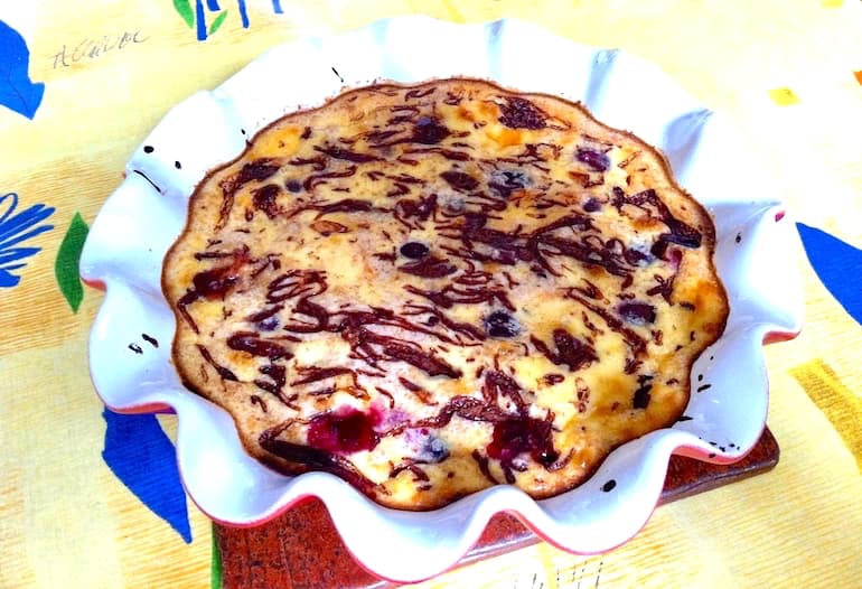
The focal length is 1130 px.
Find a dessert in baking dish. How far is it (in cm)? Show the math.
Pixel: (444, 290)
Opposite edges: (167, 290), (722, 290)
Apparent span = 722 − 167 = 555 px
Actual span ≈ 24.4 cm
Distance from the camera = focal length × actual span ÷ apparent span = 1130 × 24.4 ÷ 555 = 49.7 cm
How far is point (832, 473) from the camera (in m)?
0.470
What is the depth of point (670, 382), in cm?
47.1
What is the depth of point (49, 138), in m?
0.600
